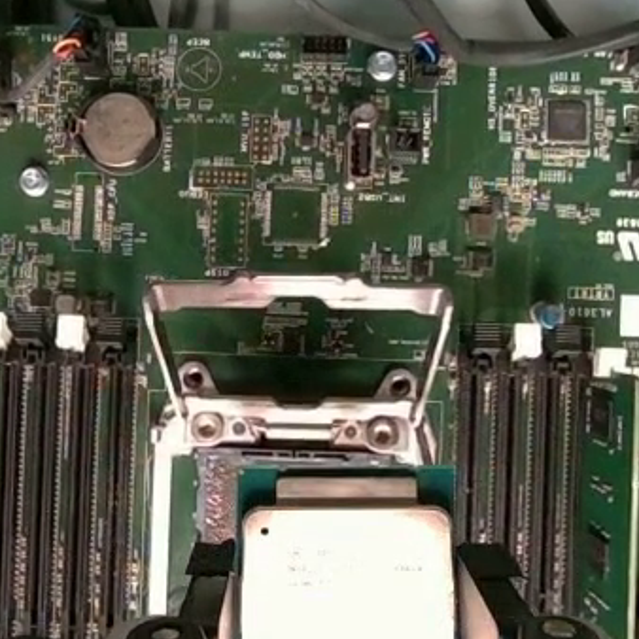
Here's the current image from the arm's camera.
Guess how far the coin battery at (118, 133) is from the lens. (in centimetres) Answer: 19.9 centimetres
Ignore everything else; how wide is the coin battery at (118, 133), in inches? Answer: 0.9 inches
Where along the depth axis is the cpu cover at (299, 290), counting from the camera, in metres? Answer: 0.197 metres
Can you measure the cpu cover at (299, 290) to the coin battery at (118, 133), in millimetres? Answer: 64 millimetres
